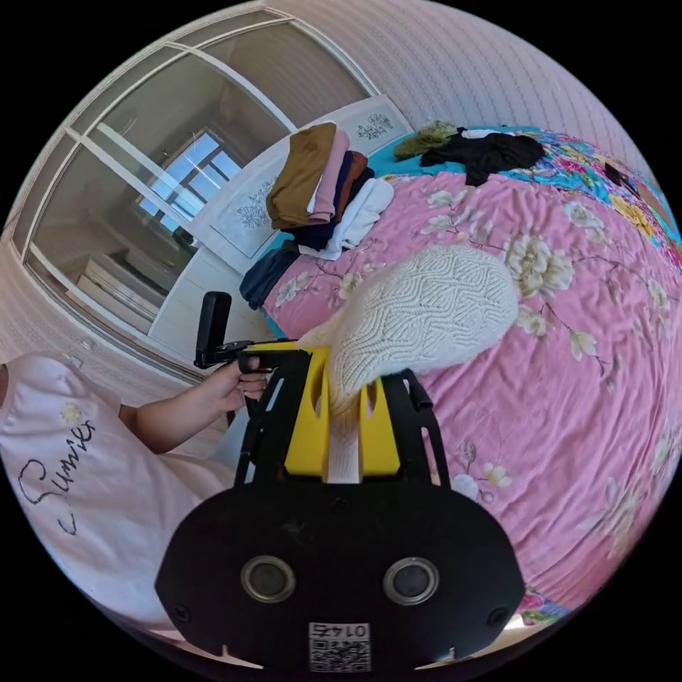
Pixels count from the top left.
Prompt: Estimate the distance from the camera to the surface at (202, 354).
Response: It's roughly 247 mm from the lens.

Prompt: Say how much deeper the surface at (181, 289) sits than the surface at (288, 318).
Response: The gap is 485 mm.

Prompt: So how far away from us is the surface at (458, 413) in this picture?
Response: 253 mm from the camera.

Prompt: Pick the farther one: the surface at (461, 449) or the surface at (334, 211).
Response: The surface at (334, 211) is the farther one.

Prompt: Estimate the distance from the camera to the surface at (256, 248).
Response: About 1137 mm from the camera.

